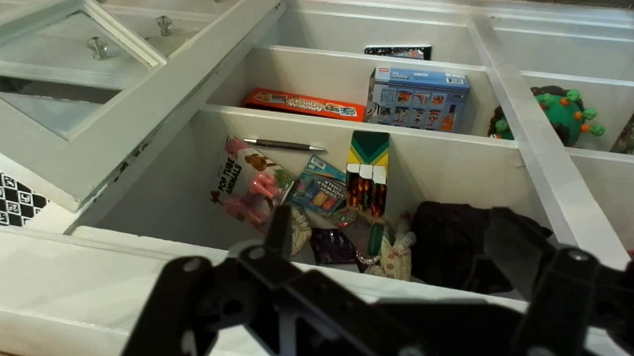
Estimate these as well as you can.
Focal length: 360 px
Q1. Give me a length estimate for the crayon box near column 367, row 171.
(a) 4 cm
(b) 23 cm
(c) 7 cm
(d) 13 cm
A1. (d)

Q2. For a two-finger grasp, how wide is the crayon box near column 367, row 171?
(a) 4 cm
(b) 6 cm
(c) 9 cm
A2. (b)

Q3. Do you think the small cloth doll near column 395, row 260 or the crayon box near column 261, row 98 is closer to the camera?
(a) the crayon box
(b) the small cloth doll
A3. (b)

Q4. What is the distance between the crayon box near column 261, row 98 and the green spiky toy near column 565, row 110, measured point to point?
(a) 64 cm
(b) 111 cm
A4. (a)

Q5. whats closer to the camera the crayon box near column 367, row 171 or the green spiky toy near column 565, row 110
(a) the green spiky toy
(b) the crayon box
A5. (b)

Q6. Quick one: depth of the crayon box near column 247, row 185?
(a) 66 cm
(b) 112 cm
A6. (a)

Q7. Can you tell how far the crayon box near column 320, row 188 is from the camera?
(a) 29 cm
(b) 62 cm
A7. (b)

